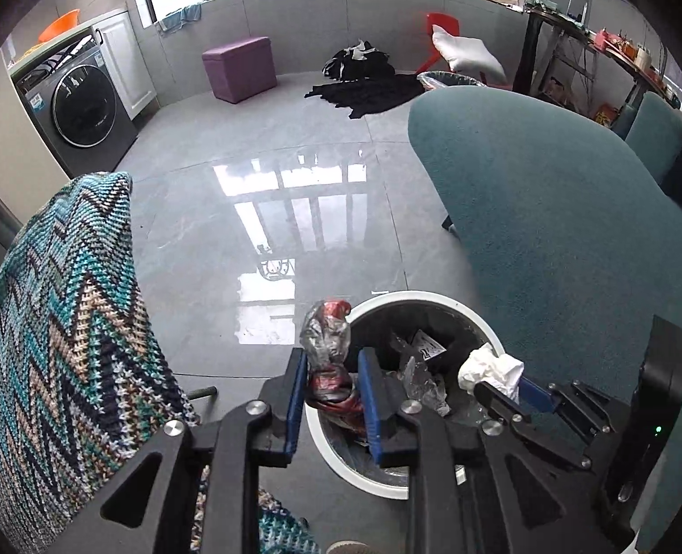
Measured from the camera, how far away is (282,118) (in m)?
1.07

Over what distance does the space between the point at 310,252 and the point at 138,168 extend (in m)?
1.07

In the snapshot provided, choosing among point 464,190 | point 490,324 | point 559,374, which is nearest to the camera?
point 559,374

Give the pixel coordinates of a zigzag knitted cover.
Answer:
(61, 341)

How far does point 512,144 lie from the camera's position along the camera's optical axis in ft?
1.00

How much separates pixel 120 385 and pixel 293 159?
3.095 ft

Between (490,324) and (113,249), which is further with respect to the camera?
(490,324)

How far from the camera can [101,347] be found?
96 mm

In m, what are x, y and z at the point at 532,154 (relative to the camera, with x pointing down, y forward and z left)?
(-0.178, 0.291, -0.276)

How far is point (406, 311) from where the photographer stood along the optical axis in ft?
1.14

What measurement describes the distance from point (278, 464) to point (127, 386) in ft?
0.29

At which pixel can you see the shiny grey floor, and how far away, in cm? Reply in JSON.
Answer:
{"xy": [270, 132], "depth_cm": 101.3}

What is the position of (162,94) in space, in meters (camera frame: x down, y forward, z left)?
(-1.323, 1.313, 1.258)

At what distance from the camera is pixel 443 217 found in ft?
2.47

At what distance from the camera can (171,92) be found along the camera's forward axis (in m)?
1.33

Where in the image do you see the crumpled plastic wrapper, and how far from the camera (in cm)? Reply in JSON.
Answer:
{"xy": [327, 341], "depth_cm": 11.9}

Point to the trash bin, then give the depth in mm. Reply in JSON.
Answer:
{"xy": [426, 296], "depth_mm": 330}

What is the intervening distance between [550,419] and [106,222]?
454 millimetres

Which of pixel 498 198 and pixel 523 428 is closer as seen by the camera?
pixel 523 428

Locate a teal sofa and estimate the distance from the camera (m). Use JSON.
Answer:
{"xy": [559, 207], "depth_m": 0.252}

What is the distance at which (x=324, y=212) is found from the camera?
2.523 feet

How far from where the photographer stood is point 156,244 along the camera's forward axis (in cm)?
73.7
